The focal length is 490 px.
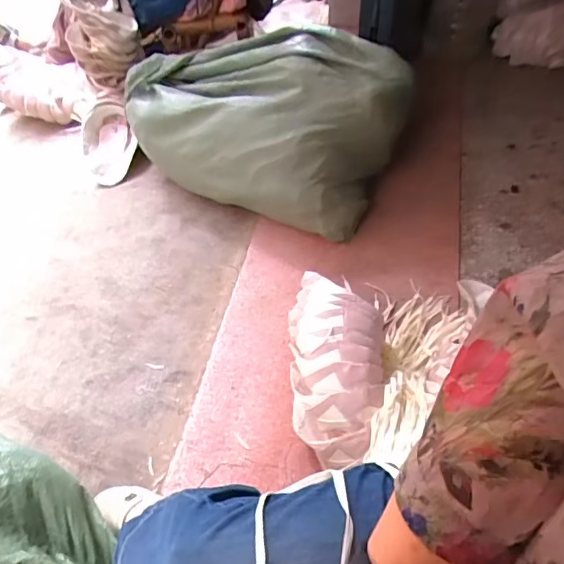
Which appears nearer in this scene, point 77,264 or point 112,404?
point 112,404

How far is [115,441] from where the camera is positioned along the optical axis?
0.958 m

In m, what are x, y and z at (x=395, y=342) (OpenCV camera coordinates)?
(0.238, 0.128, 1.030)

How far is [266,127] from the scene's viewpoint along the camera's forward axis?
1.131 metres

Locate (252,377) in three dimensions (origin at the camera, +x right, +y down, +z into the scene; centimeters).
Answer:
(-6.0, 19.7, 100.9)

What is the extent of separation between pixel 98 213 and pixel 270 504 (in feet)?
3.847

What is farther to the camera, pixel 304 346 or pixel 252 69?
pixel 252 69

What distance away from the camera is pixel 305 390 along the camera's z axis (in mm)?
852

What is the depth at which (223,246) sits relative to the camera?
1.279 metres

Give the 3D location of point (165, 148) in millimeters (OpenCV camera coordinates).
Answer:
(-299, -344, 1267)

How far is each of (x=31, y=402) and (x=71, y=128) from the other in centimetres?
102.0

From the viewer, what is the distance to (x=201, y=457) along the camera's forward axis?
0.898 meters

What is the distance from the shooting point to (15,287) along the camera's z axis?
1.258m

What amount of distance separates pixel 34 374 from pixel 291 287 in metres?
0.597

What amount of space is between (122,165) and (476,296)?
3.551 ft

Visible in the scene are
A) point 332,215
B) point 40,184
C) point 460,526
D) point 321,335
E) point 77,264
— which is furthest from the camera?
point 40,184

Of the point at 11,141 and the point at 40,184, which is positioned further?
the point at 11,141

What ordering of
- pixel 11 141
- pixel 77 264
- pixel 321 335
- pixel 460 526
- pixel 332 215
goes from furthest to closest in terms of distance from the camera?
pixel 11 141 → pixel 77 264 → pixel 332 215 → pixel 321 335 → pixel 460 526

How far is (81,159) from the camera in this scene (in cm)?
149.0

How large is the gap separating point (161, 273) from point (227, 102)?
0.445m

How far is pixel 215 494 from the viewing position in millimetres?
506

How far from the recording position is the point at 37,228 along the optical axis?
1393 mm

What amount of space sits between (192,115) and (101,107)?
43.9cm
